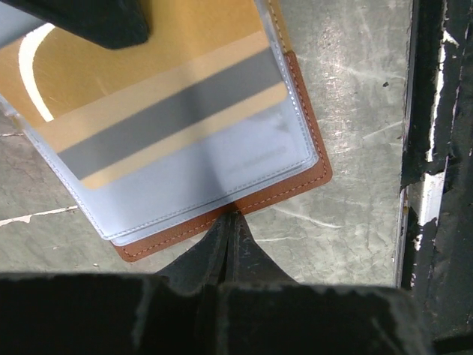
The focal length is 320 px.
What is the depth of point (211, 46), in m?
0.105
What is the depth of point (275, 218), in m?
0.154
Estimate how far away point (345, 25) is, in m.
0.115
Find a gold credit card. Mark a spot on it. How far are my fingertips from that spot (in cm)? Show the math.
Where the fingertips would meet: at (232, 220), depth ≈ 14.9 cm
Gold credit card: at (119, 105), depth ≈ 11.0 cm
Ahead = object depth - fingertip depth = 11.0 - 14.9 = -3.9 cm
Right of the fingertips ≈ -3.7 cm
Down from the fingertips ≈ -4.4 cm
Straight-line distance = √(ahead² + right² + down²) = √((-3.9)² + (-3.7)² + (-4.4)²) = 6.9 cm
